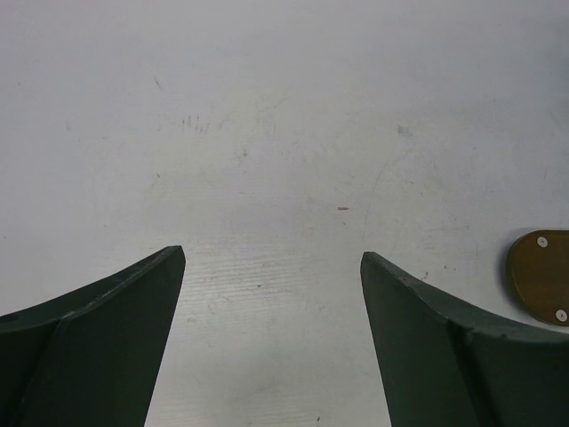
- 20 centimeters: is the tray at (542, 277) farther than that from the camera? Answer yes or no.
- Yes
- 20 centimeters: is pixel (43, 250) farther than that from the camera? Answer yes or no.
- Yes
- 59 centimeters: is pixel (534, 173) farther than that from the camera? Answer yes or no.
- No
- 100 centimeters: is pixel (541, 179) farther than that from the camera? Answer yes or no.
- No
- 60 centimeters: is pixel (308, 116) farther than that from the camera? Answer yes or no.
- No
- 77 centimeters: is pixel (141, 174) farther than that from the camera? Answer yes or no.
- No
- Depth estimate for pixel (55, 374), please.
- Somewhere near 6.8 centimeters.
